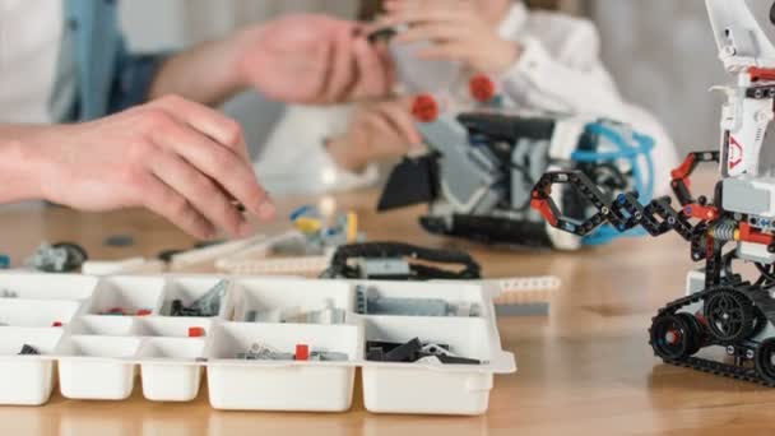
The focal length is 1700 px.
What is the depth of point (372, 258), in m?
1.389
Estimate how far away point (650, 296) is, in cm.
140.7
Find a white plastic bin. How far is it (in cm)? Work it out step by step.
Position in the image: (283, 374)
Edge pixels: (208, 370), (354, 366)
Span in the image = √((354 - 208)² + (370 - 366)²) = 146 px
Real span ≈ 9.7 cm
Distance from the camera = focal length × real span / span in the image = 1700 × 9.7 / 146 = 112.9 cm
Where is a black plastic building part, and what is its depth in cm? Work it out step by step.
Position in the image: (408, 254)
Edge pixels: (332, 258), (481, 268)
Span in the image = √((481 - 332)² + (268 - 258)²) = 149 px
Real span ≈ 12.2 cm
Distance from the camera = focal length × real span / span in the image = 1700 × 12.2 / 149 = 139.2 cm
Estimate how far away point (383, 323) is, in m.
1.196
